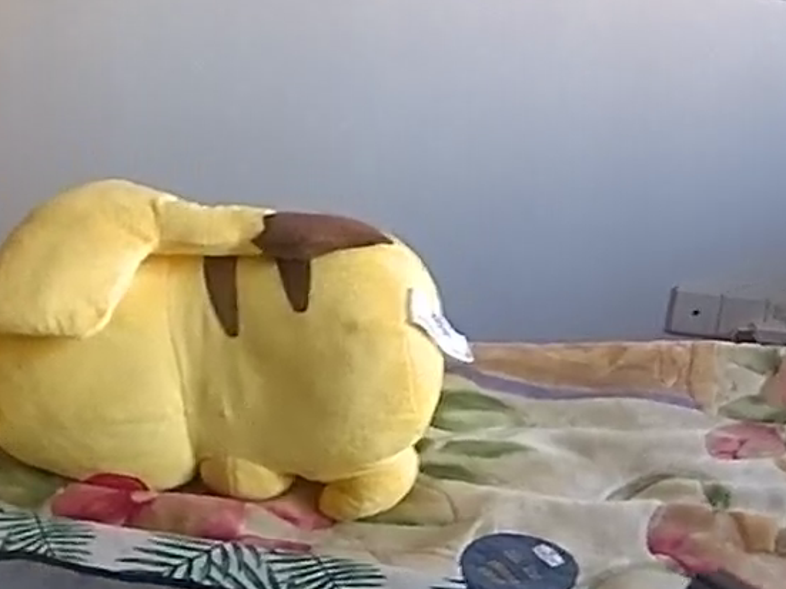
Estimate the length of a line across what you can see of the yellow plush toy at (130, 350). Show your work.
Physical size: about 21.6 cm
Opposite edges: (122, 473), (142, 187)
Apparent size = sqrt((142 - 122)^2 + (473 - 187)^2) = 287 px
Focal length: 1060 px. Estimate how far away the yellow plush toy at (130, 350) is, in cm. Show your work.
Depth = focal length * physical size / apparent size = 1060 * 21.6 / 287 = 79.8 cm
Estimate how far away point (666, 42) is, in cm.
156.8
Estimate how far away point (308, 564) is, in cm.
67.2
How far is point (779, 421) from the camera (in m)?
0.908
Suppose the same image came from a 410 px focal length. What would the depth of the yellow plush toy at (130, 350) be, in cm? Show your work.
Depth = focal length * physical size / apparent size = 410 * 21.6 / 287 = 30.9 cm
